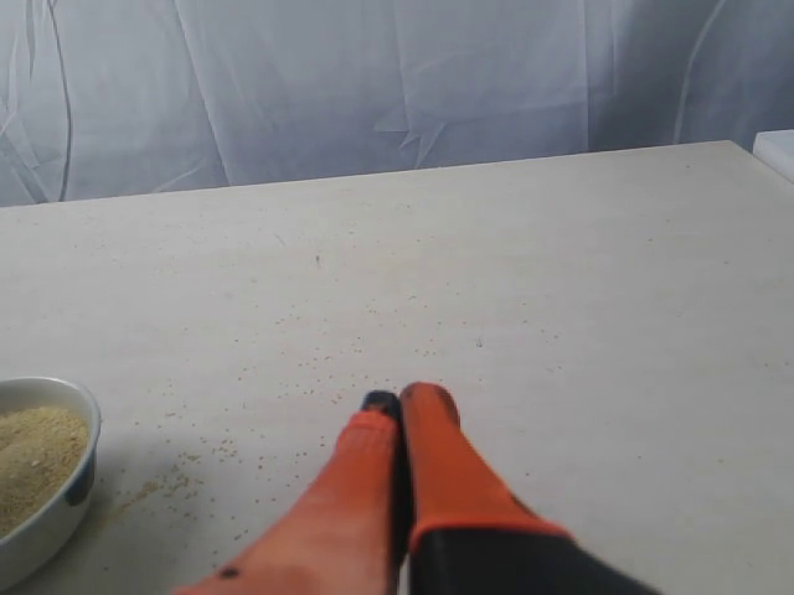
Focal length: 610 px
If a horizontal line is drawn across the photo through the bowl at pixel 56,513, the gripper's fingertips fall above it.
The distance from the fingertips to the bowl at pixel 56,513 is 22.3cm.
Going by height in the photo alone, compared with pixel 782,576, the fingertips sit higher.
